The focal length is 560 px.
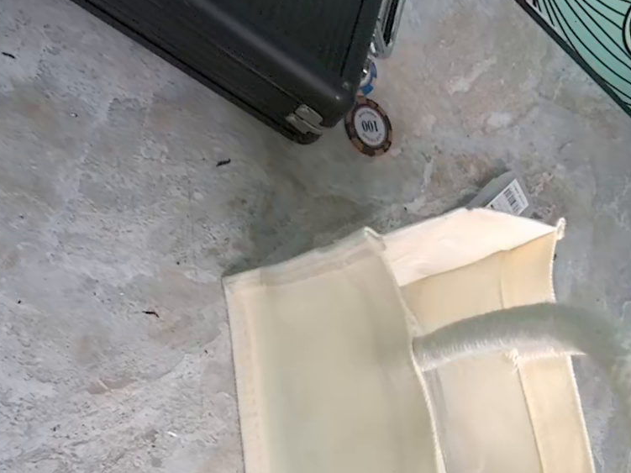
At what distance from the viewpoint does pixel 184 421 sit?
1.027ft

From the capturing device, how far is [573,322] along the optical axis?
0.131 meters

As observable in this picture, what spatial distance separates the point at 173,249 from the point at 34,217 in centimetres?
6.5

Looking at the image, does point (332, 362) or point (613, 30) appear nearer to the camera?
point (332, 362)

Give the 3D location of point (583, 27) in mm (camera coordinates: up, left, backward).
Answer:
(214, -295, -606)

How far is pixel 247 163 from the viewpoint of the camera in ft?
1.216

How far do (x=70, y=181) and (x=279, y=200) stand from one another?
11.4 centimetres

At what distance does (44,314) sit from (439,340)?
20.0 centimetres

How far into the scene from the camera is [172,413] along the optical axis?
1.022 ft

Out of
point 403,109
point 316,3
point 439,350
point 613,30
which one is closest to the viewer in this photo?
point 439,350

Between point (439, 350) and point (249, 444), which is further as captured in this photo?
point (249, 444)

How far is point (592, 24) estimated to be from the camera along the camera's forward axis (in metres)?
0.601

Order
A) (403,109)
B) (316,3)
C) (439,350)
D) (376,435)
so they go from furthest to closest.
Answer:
(403,109) > (316,3) > (376,435) > (439,350)

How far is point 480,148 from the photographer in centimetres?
48.9

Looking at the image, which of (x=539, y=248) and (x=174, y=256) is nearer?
(x=539, y=248)

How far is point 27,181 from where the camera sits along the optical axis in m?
0.312

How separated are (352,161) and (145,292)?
167mm

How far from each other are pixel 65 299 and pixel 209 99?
0.138m

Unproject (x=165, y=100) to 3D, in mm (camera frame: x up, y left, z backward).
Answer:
(70, 81, -356)

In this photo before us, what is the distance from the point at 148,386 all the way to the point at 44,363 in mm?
48

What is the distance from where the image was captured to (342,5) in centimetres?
36.3

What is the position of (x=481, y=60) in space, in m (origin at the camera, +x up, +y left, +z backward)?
(0.147, -0.152, -0.515)

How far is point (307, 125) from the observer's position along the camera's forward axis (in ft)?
1.203
